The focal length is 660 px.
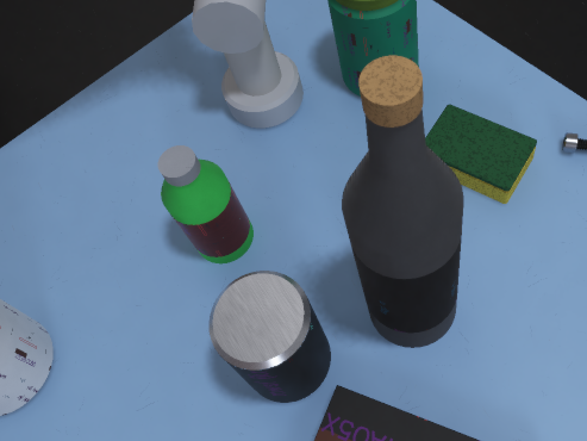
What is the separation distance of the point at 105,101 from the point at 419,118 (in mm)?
509

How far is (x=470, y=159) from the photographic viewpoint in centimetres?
58.6

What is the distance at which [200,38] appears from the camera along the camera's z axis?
0.579 m

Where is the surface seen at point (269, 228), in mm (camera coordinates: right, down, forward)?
(-22, 7, 628)

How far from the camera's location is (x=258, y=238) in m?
0.625

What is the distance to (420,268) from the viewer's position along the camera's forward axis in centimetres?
40.5

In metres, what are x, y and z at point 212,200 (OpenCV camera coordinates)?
(-0.064, -0.016, 0.538)

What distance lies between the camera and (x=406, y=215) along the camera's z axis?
14.45 inches

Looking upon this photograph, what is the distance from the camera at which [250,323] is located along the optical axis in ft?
1.534

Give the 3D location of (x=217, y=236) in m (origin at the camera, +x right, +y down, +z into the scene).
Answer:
(-0.065, 0.014, 0.574)

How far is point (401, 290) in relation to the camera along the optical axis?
1.427ft

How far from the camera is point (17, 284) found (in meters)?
0.653

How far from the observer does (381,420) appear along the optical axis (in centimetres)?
50.6
